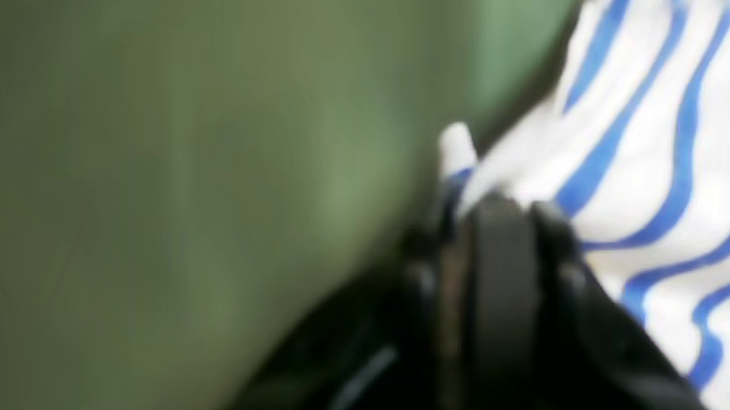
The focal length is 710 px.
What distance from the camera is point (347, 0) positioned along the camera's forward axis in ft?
0.717

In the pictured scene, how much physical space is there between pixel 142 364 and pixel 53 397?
2.3cm

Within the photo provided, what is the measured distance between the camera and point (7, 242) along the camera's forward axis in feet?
0.652

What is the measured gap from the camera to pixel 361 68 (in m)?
0.215

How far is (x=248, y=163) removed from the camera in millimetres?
207

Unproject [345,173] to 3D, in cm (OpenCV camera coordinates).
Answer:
(-0.5, -0.8, 20.8)

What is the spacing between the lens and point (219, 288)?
0.653ft

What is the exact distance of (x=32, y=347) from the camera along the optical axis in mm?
193

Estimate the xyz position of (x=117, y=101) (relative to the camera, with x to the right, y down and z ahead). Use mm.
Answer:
(-65, -27, 208)

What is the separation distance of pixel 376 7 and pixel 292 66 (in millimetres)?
31

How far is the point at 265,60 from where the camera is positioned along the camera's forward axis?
213mm

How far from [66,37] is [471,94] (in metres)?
0.111

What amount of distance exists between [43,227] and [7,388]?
0.138 feet

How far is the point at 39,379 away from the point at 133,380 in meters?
0.022

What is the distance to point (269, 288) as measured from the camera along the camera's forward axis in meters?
0.200

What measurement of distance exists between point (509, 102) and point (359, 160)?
0.049 metres

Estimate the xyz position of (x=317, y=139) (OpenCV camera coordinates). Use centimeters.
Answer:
(-1.2, -1.8, 21.0)

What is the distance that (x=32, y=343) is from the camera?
7.62 inches
